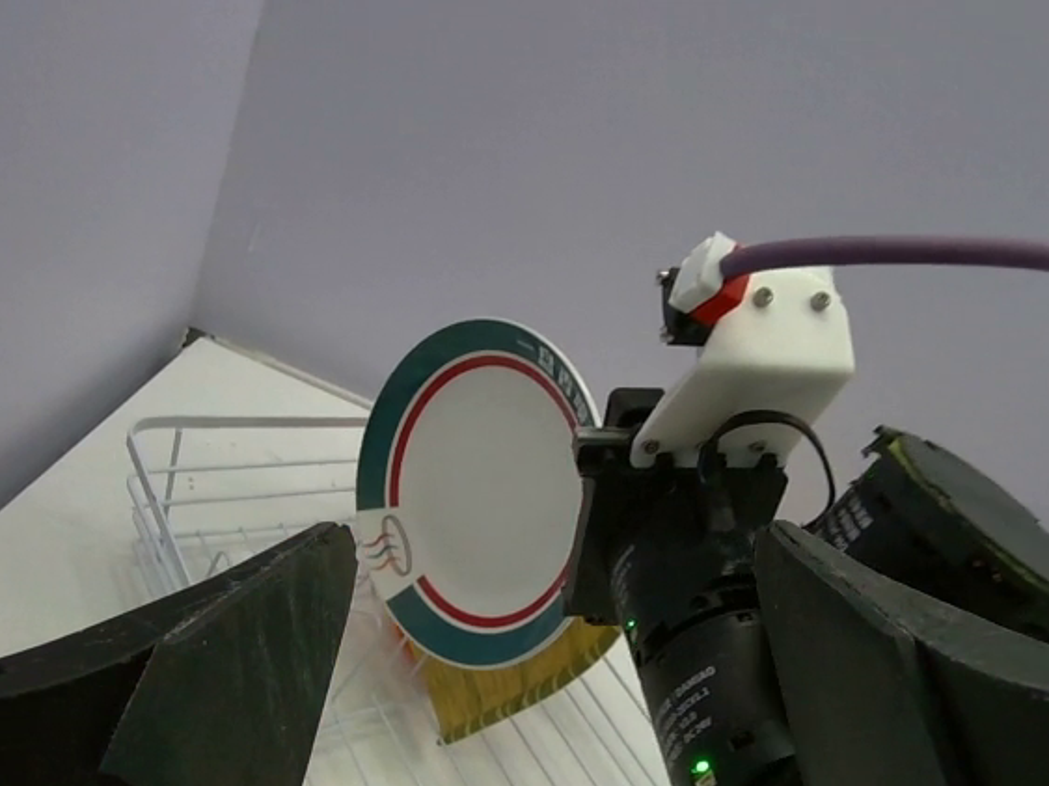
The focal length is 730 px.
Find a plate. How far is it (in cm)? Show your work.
Pixel: (468, 488)
Edges: (445, 660), (496, 321)
Size in the image = √((496 - 445)² + (660 - 321)²) = 343 px
True size ≈ 19.9 cm
Distance from the camera = focal length × true size / size in the image = 730 × 19.9 / 343 = 42.4 cm
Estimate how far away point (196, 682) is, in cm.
9.0
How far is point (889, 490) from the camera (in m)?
0.17
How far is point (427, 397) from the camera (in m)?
0.45
